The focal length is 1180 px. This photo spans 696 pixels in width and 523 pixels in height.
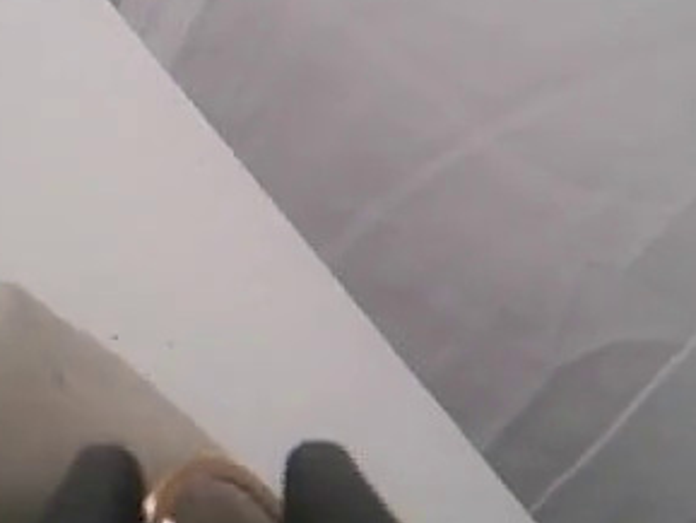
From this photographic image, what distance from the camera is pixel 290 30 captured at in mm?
667

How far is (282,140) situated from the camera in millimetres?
683

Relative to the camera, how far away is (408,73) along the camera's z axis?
2.032 feet

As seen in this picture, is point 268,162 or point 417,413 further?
point 268,162

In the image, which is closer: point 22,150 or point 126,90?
point 22,150

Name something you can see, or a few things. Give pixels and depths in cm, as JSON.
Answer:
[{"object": "white curtain", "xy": [581, 56], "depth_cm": 55.7}]

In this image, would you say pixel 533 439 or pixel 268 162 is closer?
pixel 533 439

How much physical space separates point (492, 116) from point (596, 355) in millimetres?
123

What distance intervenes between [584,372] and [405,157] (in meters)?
0.140

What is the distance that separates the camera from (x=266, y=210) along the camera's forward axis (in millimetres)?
561

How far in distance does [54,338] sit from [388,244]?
19.70 inches

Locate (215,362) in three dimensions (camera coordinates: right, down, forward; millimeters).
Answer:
(-53, 40, 471)

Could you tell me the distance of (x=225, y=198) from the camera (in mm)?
552

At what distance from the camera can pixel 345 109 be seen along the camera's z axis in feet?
2.132

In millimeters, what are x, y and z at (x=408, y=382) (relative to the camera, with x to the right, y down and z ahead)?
(26, 52, 526)

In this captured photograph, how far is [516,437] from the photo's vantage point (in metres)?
0.612

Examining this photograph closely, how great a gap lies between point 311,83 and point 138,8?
0.156 metres

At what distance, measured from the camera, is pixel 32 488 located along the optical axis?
13.1 centimetres
